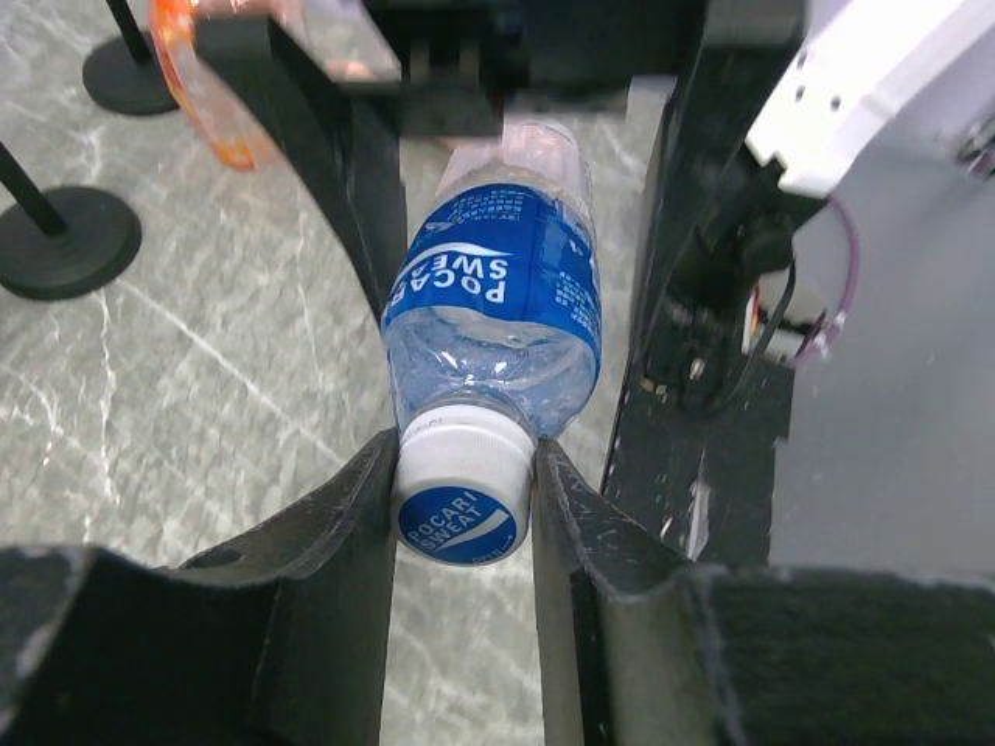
| required jaw opening for the bottle at <492, 317> | 5 cm |
| farther of the white cap at <464, 465> and the bottle at <492, 317> | The bottle |
| true width of the white cap at <464, 465> | 3 cm |
